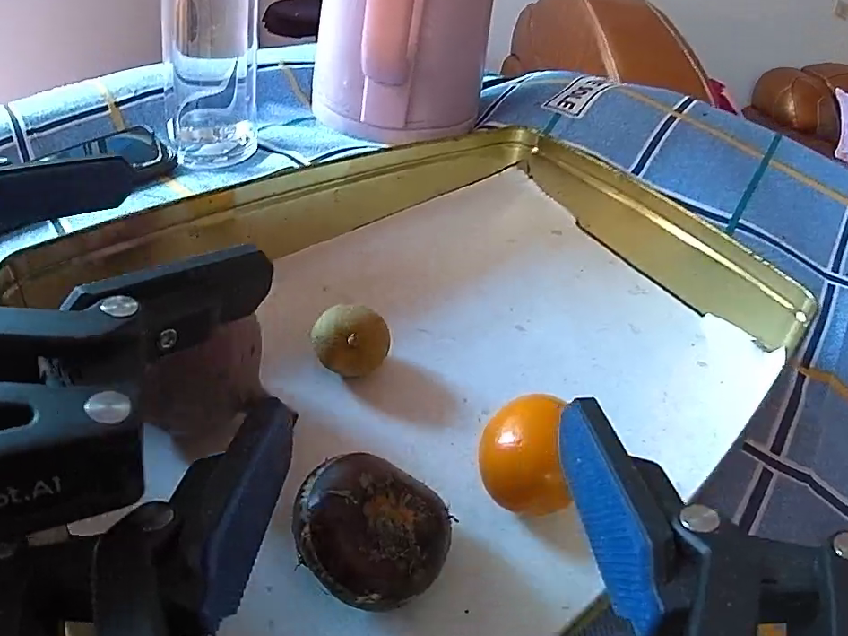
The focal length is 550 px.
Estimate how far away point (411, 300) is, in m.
0.238
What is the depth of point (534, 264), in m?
0.271
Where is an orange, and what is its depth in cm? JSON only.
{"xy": [523, 475], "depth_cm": 14.5}
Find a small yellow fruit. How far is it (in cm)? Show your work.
Position in the image: (349, 334)
Edge pixels: (317, 321), (385, 357)
Span in pixels = √((385 − 317)² + (357 − 321)²) = 77 px
Real span ≈ 2.7 cm
Depth = focal length × real span / span in pixels = 550 × 2.7 / 77 = 19.3 cm
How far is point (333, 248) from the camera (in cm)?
25.8
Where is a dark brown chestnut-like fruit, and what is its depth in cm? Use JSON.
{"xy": [373, 532], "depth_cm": 12.1}
